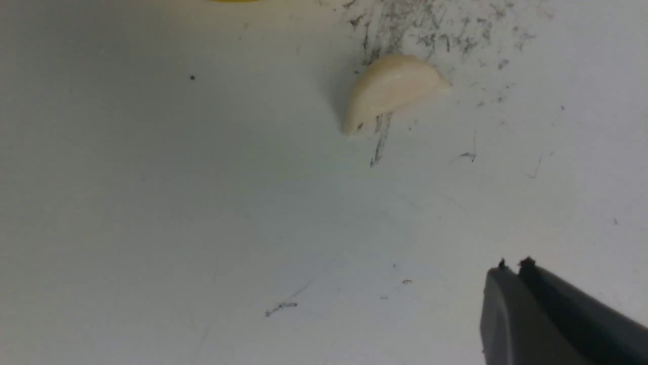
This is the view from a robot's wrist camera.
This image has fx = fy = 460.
Give me the depth of the point at 177,143. Round it.
Answer: 26 cm
Could you tell me how far apart the point at 16,305 and the point at 177,143 really are? Round it.
Answer: 13 cm
How far is the point at 228,281 from me, looking through this camera? Round it.
Answer: 24 cm
Which object, the point at 547,318 or the point at 166,216, has more distance to the camera?
Answer: the point at 166,216
